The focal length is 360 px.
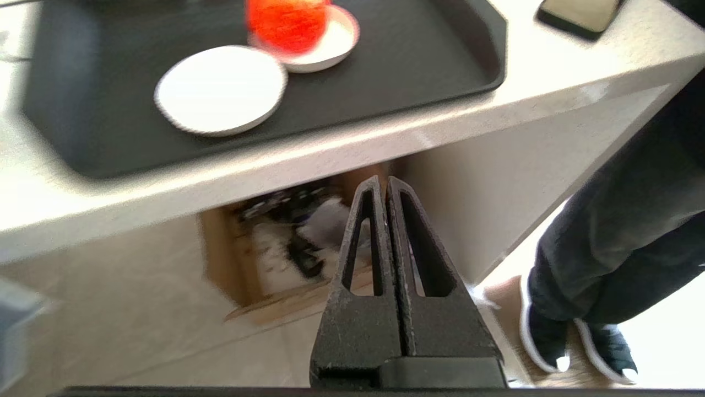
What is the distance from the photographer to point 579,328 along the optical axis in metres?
1.08

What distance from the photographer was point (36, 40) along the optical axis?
311mm

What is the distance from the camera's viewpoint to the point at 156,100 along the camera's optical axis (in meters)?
0.32

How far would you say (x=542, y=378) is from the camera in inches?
40.28

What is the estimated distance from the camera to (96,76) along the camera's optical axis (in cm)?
33.0

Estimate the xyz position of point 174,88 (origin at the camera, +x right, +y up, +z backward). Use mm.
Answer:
(-159, 98, -313)

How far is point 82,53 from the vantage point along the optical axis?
33.2 cm

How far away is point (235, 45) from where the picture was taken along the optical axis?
356mm

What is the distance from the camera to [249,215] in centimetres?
106.5

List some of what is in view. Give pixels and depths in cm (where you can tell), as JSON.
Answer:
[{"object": "bright red rounded fruit", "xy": [287, 21], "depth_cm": 30.8}, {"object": "cardboard box", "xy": [264, 259]}, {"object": "black tray", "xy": [418, 54]}, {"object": "pale counter", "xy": [308, 160]}]

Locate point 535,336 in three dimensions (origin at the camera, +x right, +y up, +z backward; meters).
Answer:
(0.526, -0.396, -1.024)
